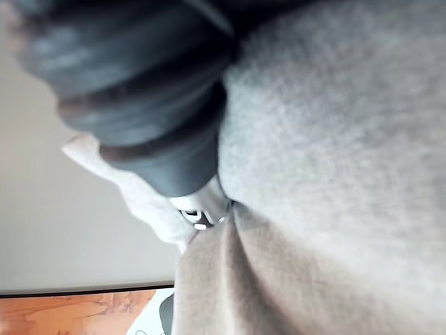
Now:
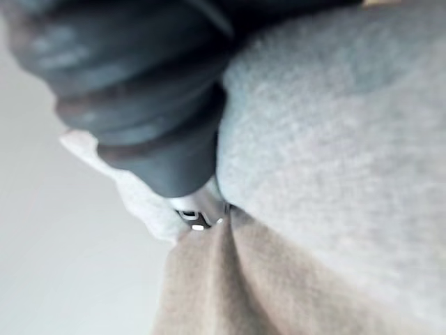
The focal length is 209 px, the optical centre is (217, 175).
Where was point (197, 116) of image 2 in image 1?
on the gripper
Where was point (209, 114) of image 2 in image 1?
on the gripper
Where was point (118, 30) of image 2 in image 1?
on the gripper
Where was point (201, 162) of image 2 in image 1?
on the gripper
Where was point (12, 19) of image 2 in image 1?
on the gripper
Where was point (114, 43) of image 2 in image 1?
on the gripper
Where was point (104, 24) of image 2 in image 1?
on the gripper
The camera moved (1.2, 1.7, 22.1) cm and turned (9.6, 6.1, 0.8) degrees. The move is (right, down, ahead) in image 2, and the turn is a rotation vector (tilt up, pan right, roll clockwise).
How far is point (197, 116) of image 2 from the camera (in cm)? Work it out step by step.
Match in image 1: it moves with the camera, so can't triangulate
Depth: about 6.8 cm
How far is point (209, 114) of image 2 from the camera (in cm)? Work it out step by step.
Match in image 1: it moves with the camera, so can't triangulate
Depth: about 6.9 cm
